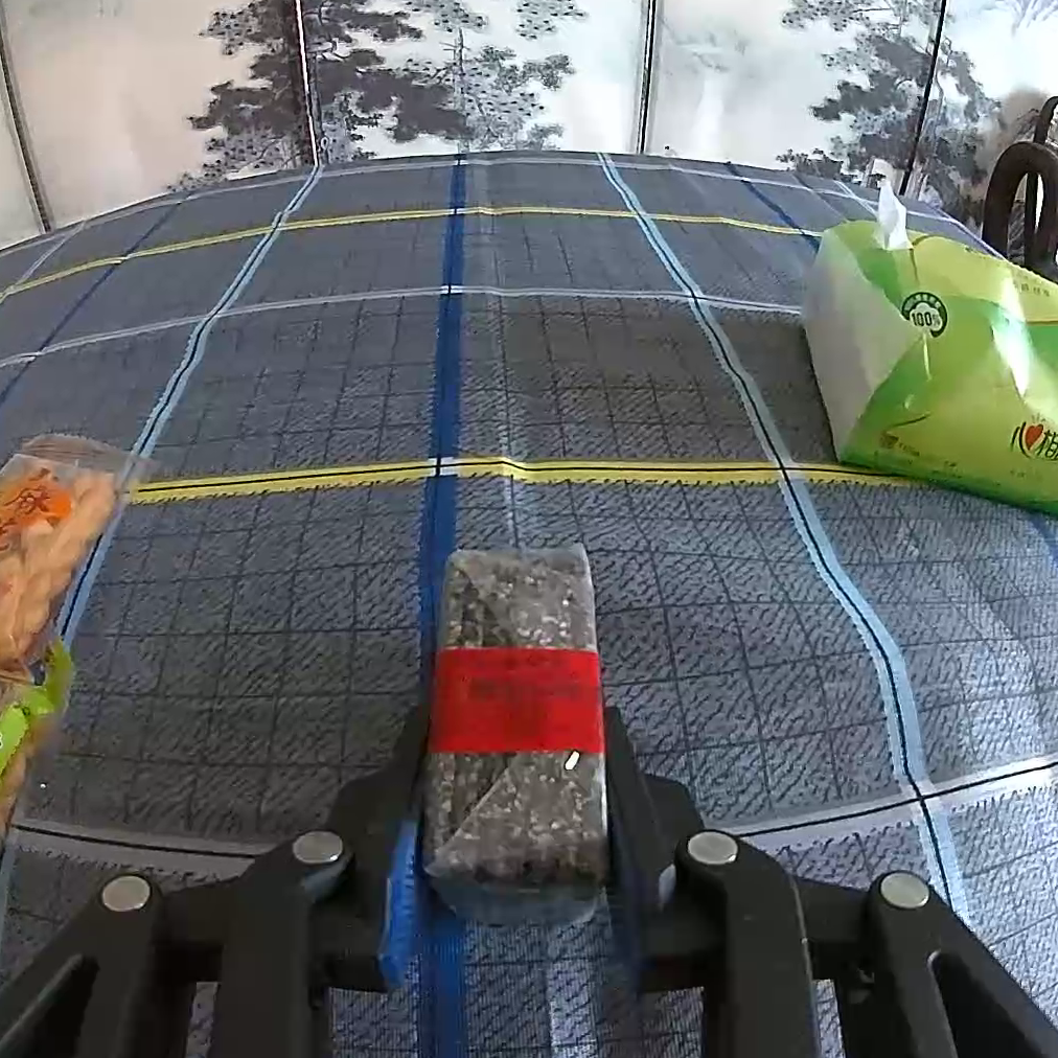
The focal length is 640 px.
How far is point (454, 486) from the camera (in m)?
0.177
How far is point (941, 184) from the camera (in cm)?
83.1
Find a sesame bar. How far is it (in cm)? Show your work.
Pixel: (516, 722)
Endpoints: (430, 736), (601, 732)
Size in pixels = sqrt((601 - 430)**2 + (736 - 732)**2) = 171 px
True size ~ 2.6 cm
Depth = focal length * true size / size in pixels = 640 * 2.6 / 171 = 9.7 cm
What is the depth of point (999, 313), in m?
0.149
